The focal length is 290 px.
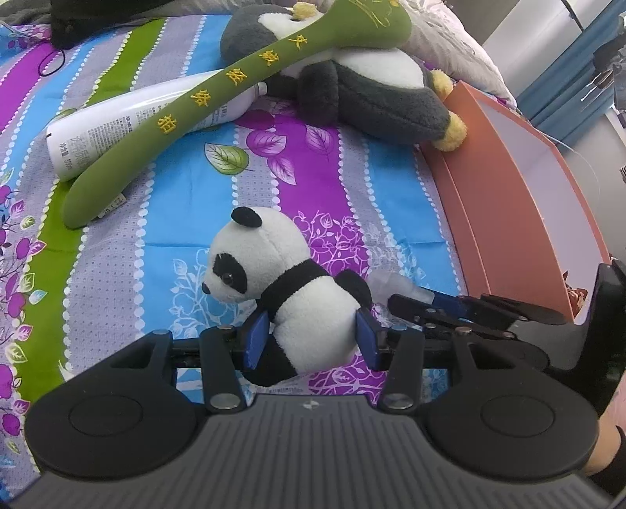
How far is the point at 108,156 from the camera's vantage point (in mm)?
188

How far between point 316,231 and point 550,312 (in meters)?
0.228

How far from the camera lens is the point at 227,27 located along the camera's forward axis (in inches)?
10.74

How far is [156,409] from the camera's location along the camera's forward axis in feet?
0.169

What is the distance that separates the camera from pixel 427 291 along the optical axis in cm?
24.2

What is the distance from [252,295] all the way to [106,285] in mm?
123

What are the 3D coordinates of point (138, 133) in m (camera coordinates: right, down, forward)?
(-0.142, -0.092, 0.196)

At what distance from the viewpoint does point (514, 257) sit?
246 millimetres

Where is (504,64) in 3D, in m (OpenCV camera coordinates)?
(1.358, -1.283, 1.443)

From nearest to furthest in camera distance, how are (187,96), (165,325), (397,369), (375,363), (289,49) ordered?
(397,369) < (375,363) < (165,325) < (187,96) < (289,49)

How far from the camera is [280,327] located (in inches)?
5.70

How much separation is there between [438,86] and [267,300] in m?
0.377

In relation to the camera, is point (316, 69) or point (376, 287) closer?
point (376, 287)

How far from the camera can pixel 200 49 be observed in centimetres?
31.7

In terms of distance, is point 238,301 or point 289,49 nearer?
point 238,301

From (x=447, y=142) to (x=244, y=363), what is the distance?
330mm

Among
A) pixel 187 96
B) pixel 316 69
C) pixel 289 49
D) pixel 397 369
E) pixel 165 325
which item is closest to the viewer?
pixel 397 369

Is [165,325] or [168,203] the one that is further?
[168,203]

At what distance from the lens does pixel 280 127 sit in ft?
1.011

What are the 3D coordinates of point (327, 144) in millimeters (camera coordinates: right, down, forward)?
(17, -115, 319)

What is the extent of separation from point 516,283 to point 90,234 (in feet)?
1.291

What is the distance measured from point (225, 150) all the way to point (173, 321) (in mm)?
168

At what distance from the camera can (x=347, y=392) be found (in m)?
0.204
